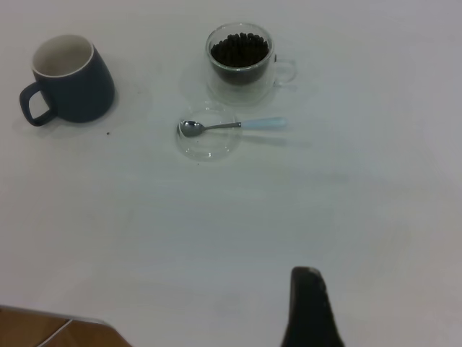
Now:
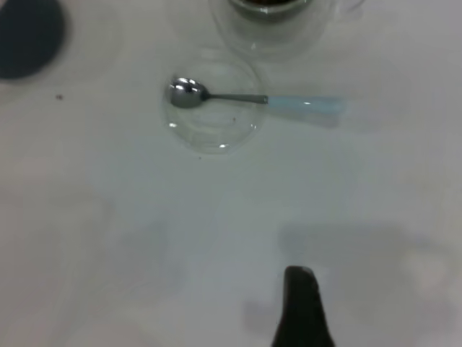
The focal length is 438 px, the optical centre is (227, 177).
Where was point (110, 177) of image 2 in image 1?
[139, 176]
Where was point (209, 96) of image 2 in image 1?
[205, 128]
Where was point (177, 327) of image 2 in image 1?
[182, 265]
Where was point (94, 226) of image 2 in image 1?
[126, 205]
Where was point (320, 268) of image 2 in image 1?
[280, 224]
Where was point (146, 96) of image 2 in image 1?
[164, 131]
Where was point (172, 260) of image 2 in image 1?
[179, 224]
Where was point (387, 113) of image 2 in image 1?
[317, 136]
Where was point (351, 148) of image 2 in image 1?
[296, 155]
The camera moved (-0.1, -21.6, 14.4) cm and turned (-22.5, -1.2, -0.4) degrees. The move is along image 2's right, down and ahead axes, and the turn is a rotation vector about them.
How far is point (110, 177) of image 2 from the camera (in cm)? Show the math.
In image 1: (139, 176)
Lens distortion: small
Without the rotation = (139, 176) rotated by (22.5, 1.2, 0.4) degrees = (142, -6)
Disparity in y = -6 − 177 = -183 px
Pixels from centre = -6 − 177 = -183 px
Depth = (focal length × move down − pixels from centre × move ahead) / disparity = (438 × (-21.6) − (-183) × 14.4) / (-183) = (-9460.8 − (-2635.2)) / (-183) = -6825.6 / (-183) = 37.3 cm
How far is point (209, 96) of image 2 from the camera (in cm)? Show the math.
In image 1: (205, 128)
Lens distortion: small
Without the rotation = (205, 128) rotated by (22.5, 1.2, 0.4) degrees = (213, -65)
Disparity in y = -65 − 96 = -161 px
Pixels from centre = -65 − 177 = -242 px
Depth = (focal length × move down − pixels from centre × move ahead) / disparity = (438 × (-21.6) − (-242) × 14.4) / (-161) = (-9460.8 − (-3484.8)) / (-161) = -5976 / (-161) = 37.1 cm
